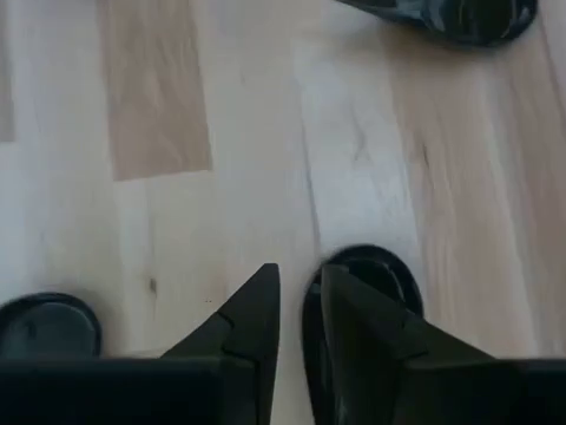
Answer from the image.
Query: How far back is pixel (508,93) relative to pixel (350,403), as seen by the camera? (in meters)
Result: 0.100
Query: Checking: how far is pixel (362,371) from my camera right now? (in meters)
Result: 0.076
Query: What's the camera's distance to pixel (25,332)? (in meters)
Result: 0.155
